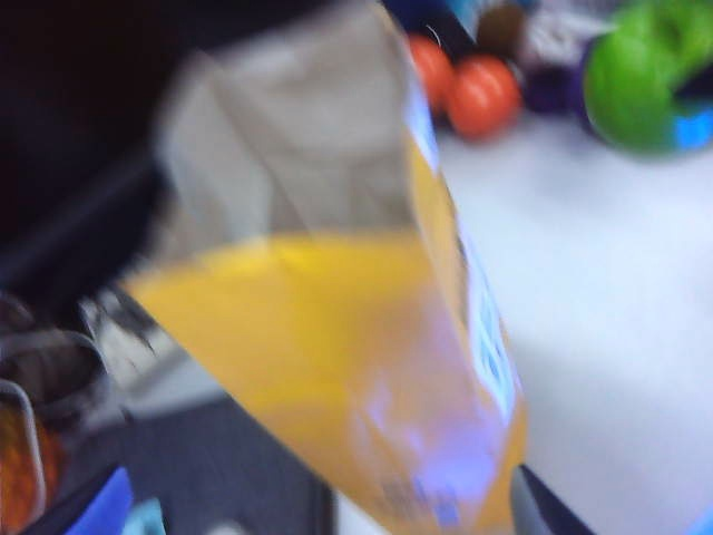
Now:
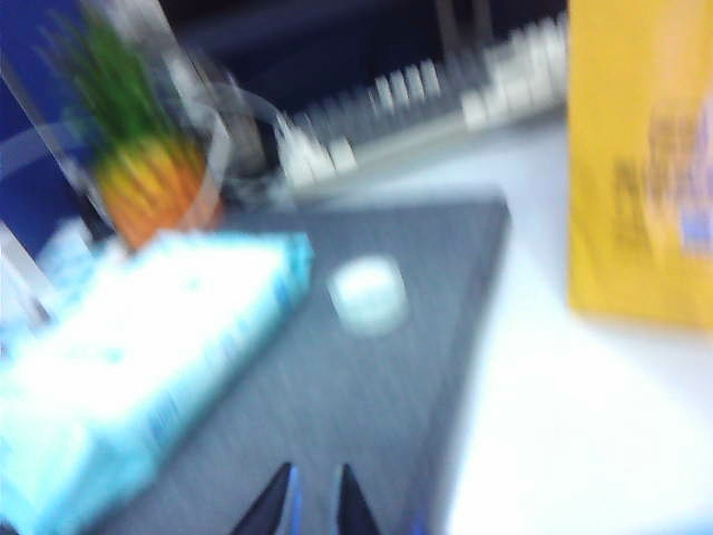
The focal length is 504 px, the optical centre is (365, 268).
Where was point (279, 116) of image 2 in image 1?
[82, 311]
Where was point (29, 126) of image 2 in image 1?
out of view
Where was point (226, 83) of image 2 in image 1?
[13, 315]
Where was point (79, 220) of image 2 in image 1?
out of view
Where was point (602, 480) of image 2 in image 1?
out of view
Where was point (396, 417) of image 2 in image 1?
out of view
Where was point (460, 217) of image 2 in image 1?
hidden
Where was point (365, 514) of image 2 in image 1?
on the gripper
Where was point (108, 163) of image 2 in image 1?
out of view
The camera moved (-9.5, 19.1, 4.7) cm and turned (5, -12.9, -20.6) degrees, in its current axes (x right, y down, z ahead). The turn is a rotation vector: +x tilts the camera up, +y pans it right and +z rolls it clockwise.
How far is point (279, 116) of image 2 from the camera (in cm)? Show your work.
Match in image 1: (82, 311)
Lens distortion: small
Without the rotation = (82, 311) rotated by (-5, 12.9, 20.6) degrees = (209, 274)
Parallax in y = 274 − 116 = 158 px
Pixels from centre = 274 − 268 = 6 px
Depth = (focal length × move down − pixels from centre × move ahead) / parallax = (504 × 19.1 − 6 × 4.7) / 158 = (9626.4 − 28.2) / 158 = 9598.2 / 158 = 60.7 cm
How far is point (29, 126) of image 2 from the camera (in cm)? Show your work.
Match in image 1: out of view, so can't triangulate
Depth ≈ 58.4 cm
